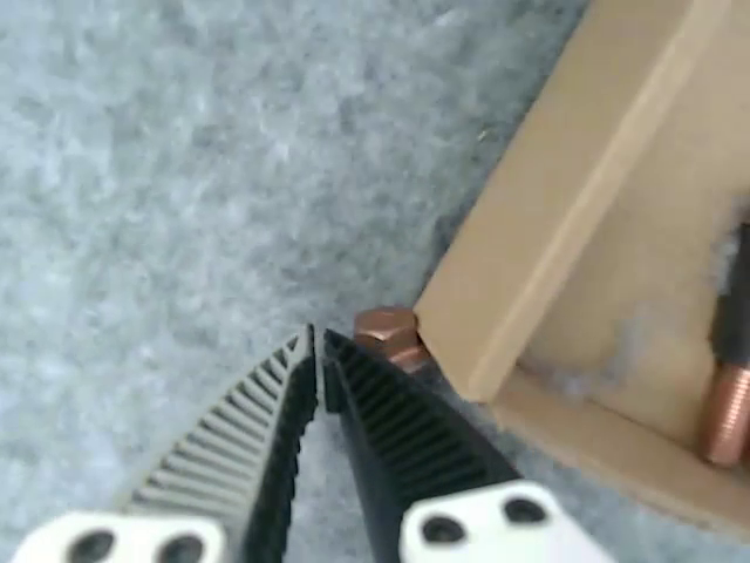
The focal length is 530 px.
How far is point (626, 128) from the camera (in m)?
0.07
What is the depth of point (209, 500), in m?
0.08
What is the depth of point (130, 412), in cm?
12.4
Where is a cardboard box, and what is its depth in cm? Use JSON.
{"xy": [547, 272], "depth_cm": 8.0}
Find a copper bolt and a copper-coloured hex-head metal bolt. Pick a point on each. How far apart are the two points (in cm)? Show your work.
Copper bolt: at (722, 436), depth: about 13.3 cm
Copper-coloured hex-head metal bolt: at (383, 329), depth: about 11.3 cm
Offset across the image: about 9.0 cm
Depth offset = 13.3 - 11.3 = 2.0 cm
Straight-line distance = sqrt(offset across the image^2 + depth offset^2) = sqrt(9.0^2 + 2.0^2) = 9.2 cm
